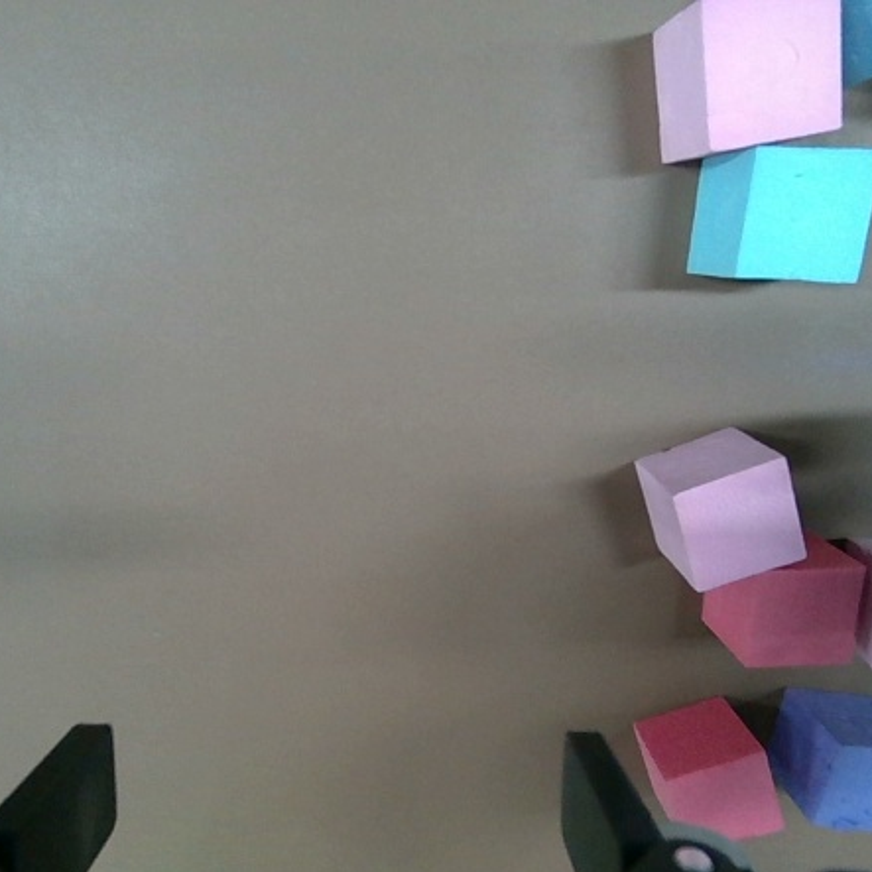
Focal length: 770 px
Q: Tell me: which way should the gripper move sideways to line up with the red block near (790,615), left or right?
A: Right.
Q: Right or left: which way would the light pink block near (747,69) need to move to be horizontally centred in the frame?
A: Left.
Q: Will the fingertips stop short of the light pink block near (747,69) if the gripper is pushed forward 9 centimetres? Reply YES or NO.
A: YES.
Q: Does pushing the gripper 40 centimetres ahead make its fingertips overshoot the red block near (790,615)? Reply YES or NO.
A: YES.
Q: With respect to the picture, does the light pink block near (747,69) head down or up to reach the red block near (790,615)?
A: Down.
